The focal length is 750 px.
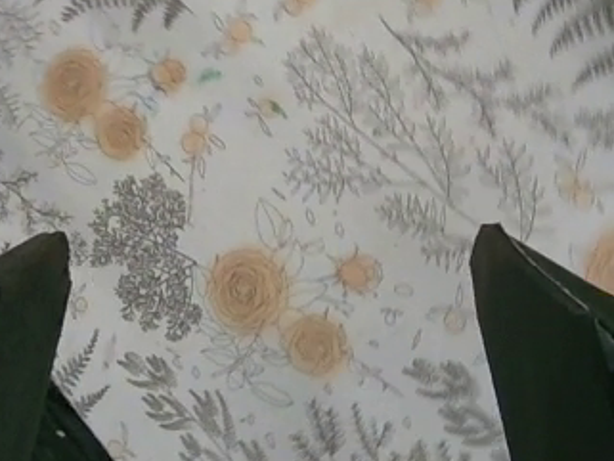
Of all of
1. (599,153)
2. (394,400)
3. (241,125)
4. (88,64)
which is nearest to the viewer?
(599,153)

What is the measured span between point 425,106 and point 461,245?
0.065 meters

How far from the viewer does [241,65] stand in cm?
36.7

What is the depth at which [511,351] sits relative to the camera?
131 millimetres

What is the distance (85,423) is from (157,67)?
0.186m

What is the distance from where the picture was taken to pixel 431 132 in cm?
34.0

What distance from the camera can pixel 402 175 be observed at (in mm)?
343

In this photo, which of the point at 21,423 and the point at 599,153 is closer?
the point at 21,423

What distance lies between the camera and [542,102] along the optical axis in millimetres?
327

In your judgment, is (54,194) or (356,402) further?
(54,194)

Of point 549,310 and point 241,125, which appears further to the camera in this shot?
point 241,125

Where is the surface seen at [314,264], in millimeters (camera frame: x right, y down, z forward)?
(3, 15, 353)

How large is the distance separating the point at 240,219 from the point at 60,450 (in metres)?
0.153

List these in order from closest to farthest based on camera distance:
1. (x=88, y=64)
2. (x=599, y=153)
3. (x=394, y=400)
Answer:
1. (x=599, y=153)
2. (x=394, y=400)
3. (x=88, y=64)

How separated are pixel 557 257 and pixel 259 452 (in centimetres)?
16.1

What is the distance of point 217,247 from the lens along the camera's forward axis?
1.205 ft

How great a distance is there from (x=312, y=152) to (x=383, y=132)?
3.5cm

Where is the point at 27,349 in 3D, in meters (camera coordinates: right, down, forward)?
(-0.047, 0.020, 0.126)

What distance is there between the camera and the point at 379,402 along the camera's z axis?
0.343m

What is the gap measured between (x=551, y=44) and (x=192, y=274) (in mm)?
198

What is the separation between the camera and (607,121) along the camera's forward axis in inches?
12.59

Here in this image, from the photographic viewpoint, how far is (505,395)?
0.441 ft

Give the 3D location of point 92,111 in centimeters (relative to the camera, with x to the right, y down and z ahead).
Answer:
(-11.4, -6.3, 39.0)
